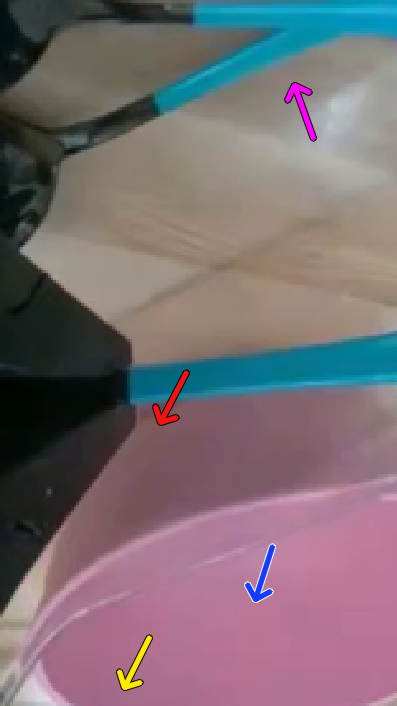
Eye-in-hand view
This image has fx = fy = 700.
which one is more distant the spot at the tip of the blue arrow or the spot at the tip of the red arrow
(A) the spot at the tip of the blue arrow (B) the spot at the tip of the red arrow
(A)
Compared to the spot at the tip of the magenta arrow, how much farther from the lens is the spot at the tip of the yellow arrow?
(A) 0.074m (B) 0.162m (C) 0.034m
(A)
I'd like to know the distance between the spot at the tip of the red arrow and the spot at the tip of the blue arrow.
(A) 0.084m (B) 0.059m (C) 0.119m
(C)
